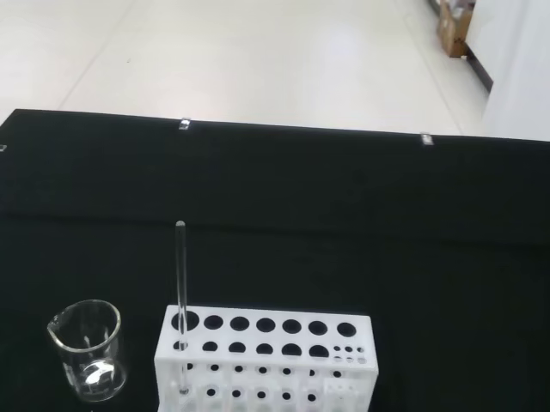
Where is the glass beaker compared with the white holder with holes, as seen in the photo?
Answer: Next to it, on the left
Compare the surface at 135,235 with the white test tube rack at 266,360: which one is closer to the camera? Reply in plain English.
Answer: Weighing the surface at 135,235 against the white test tube rack at 266,360 for camera distance, the nearer is the white test tube rack at 266,360.
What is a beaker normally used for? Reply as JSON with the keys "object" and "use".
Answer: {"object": "beaker", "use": "holding, mixing and pouring liquids in a lab"}
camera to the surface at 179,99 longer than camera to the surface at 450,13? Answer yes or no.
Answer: No
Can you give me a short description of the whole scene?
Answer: A table covered in black holds a white rack with rows of round holes and a clear glass beaker. A thin, clear glass rod or tube stands upright in the rack. Behind the table is a pale, shiny floor, with a brown box near the top right.
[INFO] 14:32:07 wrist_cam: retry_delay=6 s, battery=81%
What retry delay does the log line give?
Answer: The retry delay is 6 s.
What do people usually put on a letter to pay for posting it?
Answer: A postage stamp
